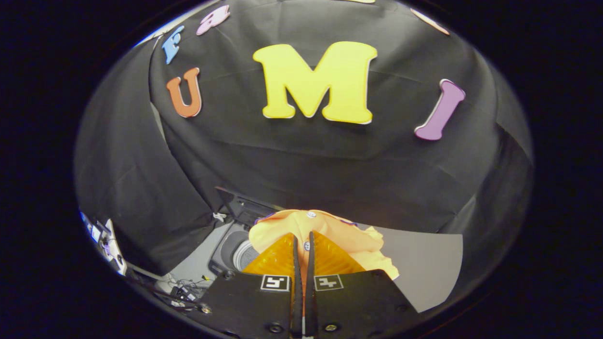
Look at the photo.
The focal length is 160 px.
measured depth of point [384, 161]: 522 mm
point [354, 166] depth (from camera): 581 mm
nearer item, point [256, 117] vs point [213, 144]: Point [256, 117]
nearer item, point [251, 60] vs point [228, 78]: Point [251, 60]
distance between point [213, 144] and point [357, 143]: 685 mm
